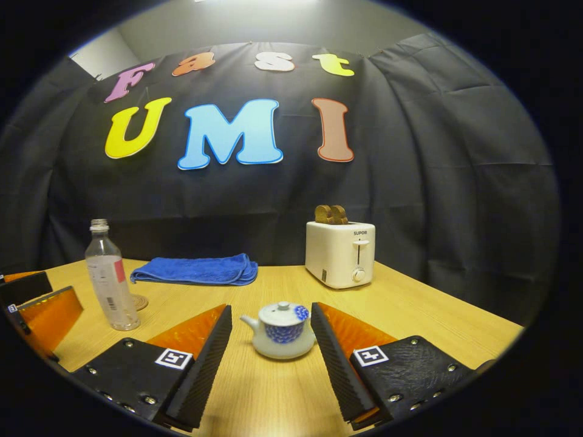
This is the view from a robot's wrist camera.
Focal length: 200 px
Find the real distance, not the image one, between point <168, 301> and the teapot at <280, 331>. 282 mm.
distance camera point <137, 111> 496 mm.
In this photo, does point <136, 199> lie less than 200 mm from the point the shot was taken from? No.
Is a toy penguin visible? No.
